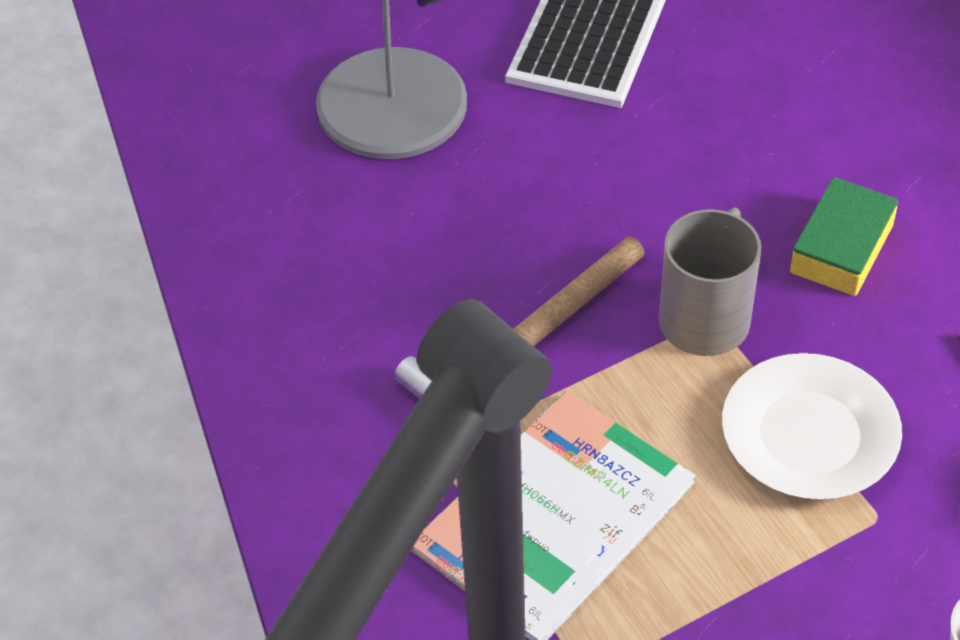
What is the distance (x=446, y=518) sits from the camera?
64.61 inches

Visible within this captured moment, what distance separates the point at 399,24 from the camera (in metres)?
2.06

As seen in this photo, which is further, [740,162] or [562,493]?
[740,162]

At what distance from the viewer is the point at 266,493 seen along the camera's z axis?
1677mm

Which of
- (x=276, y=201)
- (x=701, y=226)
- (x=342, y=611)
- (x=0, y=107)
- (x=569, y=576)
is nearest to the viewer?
(x=342, y=611)

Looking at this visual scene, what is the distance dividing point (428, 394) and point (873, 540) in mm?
730

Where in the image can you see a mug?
(703, 302)

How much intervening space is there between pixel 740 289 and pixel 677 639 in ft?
1.09

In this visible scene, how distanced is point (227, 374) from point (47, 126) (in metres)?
1.53

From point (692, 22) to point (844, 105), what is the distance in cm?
20.2

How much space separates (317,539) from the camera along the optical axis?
1.65 m

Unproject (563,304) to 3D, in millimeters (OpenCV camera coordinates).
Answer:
(80, -15, 1774)

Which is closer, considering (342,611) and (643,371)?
(342,611)

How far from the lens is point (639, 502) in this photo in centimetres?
164.7

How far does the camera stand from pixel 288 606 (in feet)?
3.17

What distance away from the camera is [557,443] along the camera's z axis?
1.69m

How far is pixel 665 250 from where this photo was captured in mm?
1702

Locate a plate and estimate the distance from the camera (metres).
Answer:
[812,426], 1.703 metres

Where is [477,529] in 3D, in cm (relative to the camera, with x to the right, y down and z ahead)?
(-0.2, 13.1, 115.3)
